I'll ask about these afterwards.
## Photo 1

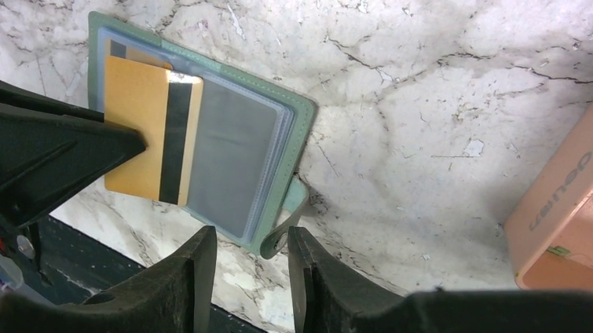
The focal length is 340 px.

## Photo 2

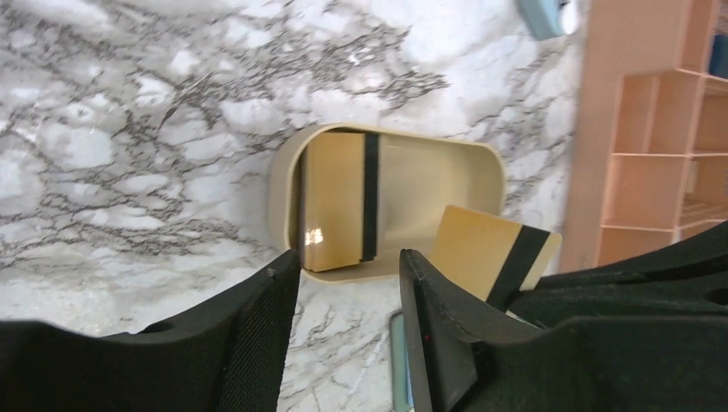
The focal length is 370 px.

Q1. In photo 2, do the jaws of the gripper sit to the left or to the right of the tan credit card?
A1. left

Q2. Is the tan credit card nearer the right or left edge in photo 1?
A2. left

